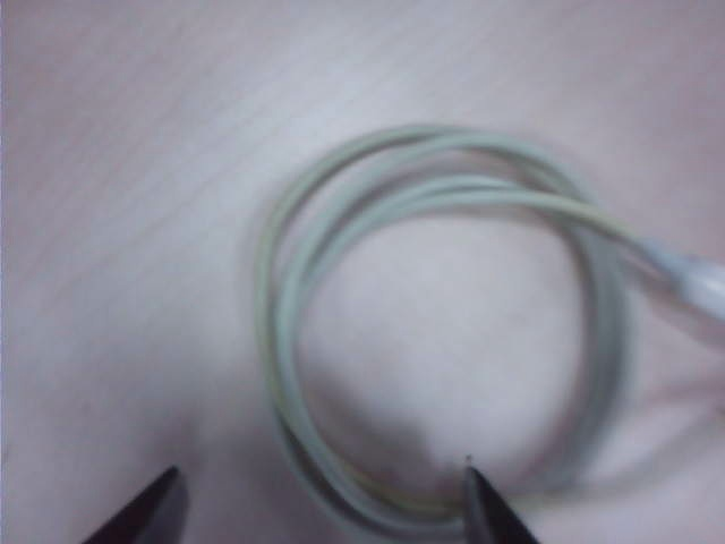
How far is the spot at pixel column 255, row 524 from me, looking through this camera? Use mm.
111 millimetres from the camera.
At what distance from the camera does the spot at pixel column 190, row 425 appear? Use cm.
Approximately 11.0 centimetres.
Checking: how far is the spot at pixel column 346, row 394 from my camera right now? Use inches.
Roughly 4.5 inches.
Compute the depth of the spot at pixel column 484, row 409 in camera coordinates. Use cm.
Its depth is about 11.7 centimetres.
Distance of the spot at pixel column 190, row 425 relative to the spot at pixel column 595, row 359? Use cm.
Around 9.2 centimetres, point to point.
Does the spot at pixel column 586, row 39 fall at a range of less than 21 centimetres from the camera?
Yep
